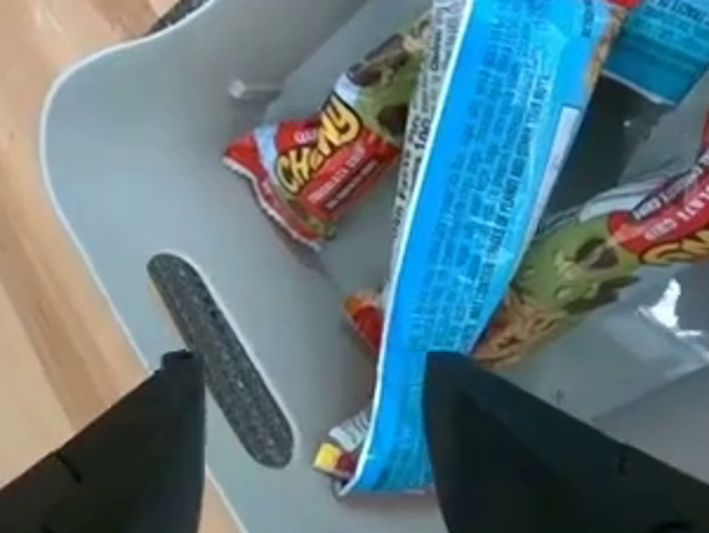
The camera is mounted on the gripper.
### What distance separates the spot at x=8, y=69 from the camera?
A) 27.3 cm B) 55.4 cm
A

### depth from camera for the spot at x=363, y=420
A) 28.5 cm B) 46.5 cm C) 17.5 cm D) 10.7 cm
C

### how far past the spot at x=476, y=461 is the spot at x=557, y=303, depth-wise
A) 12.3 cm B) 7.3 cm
B

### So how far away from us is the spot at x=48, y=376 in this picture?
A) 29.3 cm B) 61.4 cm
A

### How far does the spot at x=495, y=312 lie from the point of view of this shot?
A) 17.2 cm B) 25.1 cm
A

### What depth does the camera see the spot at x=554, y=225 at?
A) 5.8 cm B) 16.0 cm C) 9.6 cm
B

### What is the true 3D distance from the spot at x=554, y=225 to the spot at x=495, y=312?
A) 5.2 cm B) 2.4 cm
B

